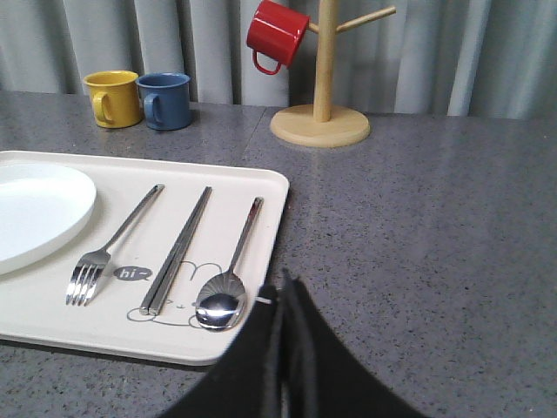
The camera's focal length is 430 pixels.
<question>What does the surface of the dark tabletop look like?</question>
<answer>It is dark grey with fine, light speckles all over.</answer>
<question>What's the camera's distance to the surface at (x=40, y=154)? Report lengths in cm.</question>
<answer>53.5 centimetres.</answer>
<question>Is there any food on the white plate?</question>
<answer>No, none that can be seen.</answer>
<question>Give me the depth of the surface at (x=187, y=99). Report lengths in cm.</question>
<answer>63.4 centimetres.</answer>
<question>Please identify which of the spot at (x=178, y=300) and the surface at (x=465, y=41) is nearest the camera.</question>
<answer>The spot at (x=178, y=300).</answer>
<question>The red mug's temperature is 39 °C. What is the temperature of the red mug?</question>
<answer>The red mug is at 39 °C.</answer>
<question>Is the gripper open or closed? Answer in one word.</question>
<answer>Closed</answer>
